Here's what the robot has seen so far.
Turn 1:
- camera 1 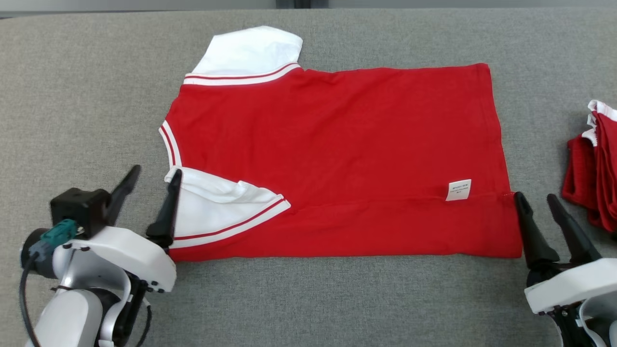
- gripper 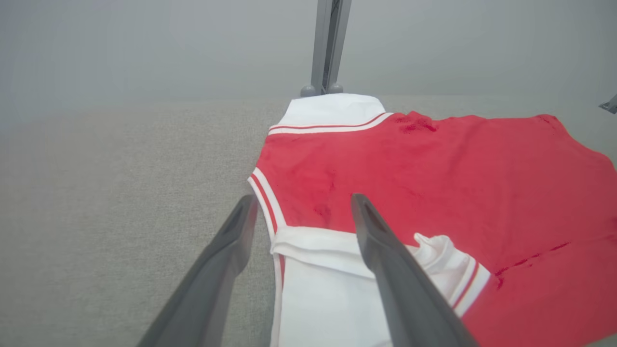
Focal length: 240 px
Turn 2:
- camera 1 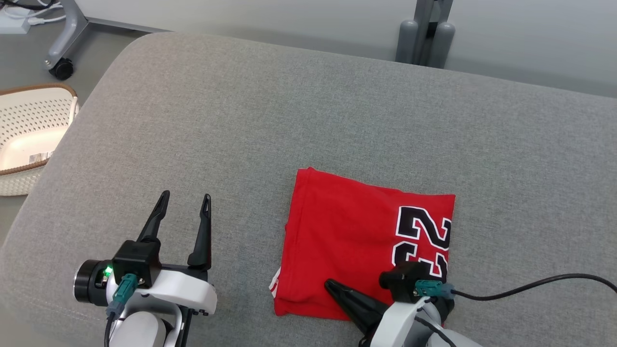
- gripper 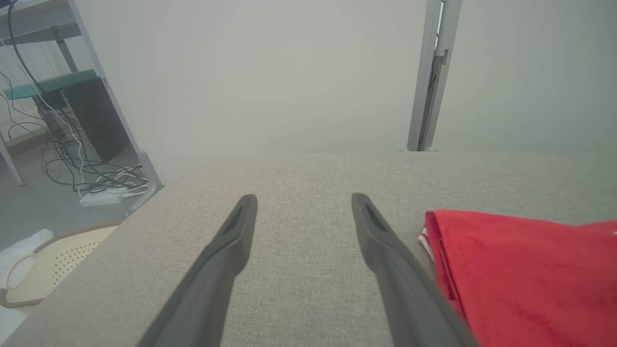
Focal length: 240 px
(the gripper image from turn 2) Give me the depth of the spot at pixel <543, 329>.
0.143 m
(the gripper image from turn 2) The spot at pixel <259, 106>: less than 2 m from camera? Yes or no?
yes
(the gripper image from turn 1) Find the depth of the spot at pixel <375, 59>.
0.598 m
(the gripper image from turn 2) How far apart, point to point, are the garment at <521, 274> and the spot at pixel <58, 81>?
2.012 m
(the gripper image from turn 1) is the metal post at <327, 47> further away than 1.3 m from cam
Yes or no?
no
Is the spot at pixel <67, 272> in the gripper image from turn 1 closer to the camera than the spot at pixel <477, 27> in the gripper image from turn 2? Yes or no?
yes
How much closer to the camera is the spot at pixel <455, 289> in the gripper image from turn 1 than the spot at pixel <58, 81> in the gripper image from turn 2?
1.094 m
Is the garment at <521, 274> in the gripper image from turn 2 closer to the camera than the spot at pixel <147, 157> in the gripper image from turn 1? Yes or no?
yes
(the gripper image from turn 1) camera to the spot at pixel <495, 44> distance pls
0.596 m
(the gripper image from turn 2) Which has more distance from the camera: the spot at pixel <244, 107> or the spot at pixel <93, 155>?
the spot at pixel <93, 155>
